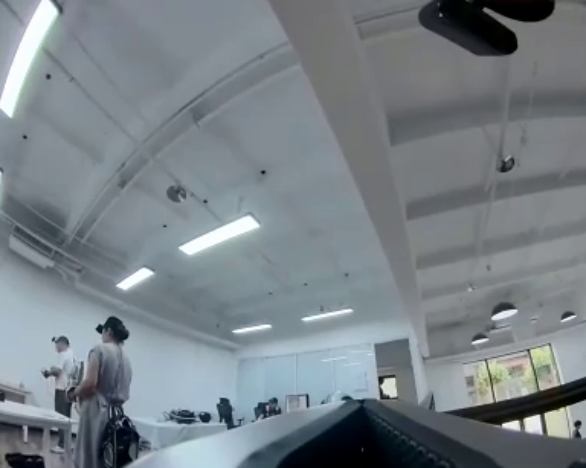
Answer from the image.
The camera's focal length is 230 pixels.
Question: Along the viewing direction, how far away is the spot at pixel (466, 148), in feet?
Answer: 8.1

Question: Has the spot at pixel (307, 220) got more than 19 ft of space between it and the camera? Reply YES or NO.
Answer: NO

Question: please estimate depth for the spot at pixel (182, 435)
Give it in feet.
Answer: 7.2

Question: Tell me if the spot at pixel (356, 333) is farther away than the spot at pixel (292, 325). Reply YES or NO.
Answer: NO

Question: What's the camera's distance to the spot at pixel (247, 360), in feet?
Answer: 20.1

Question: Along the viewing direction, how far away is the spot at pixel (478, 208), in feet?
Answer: 10.2

